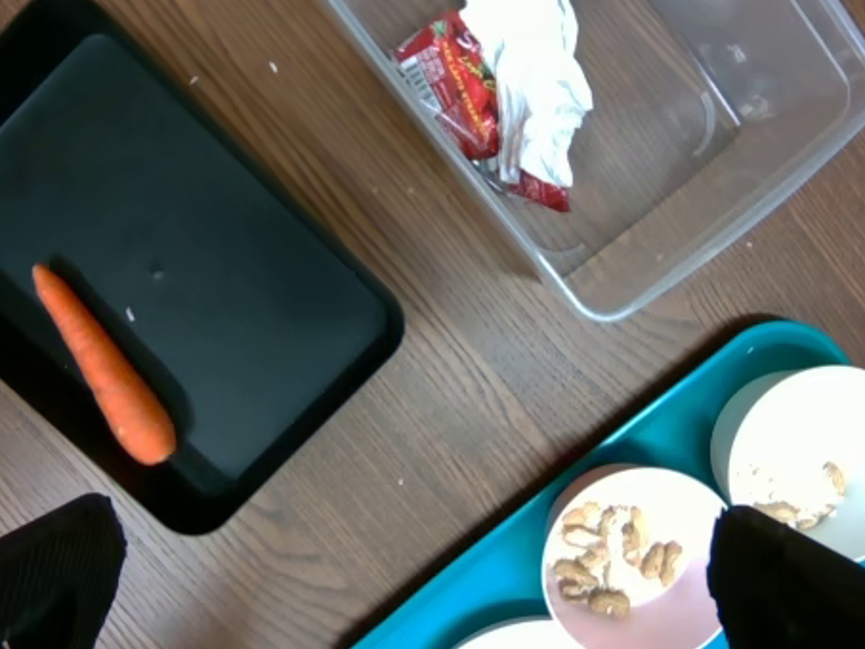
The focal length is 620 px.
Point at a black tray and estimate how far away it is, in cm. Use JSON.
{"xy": [62, 167], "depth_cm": 36.8}
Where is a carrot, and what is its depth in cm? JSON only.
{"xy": [130, 405], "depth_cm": 36.3}
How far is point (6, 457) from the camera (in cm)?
38.5
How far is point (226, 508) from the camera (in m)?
0.389
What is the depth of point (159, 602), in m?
0.398
